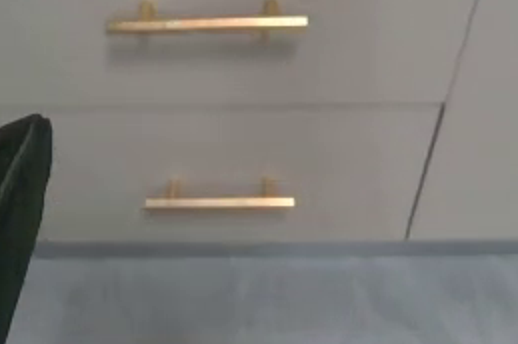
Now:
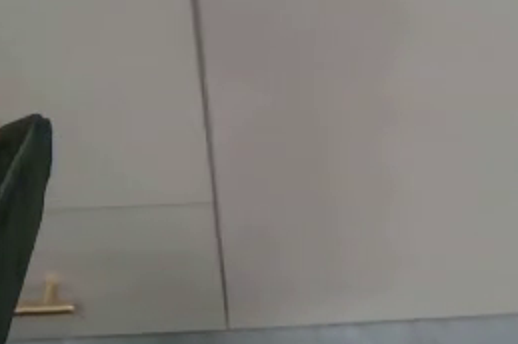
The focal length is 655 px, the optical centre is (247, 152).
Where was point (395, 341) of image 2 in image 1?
out of view
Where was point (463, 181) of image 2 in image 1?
out of view
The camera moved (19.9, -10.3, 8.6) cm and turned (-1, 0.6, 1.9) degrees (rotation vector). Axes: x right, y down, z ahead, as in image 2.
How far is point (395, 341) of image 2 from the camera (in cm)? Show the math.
In image 1: out of view, so can't triangulate
Depth ≈ 78.0 cm
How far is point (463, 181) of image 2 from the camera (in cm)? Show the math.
In image 1: out of view, so can't triangulate
Depth ≈ 55.7 cm
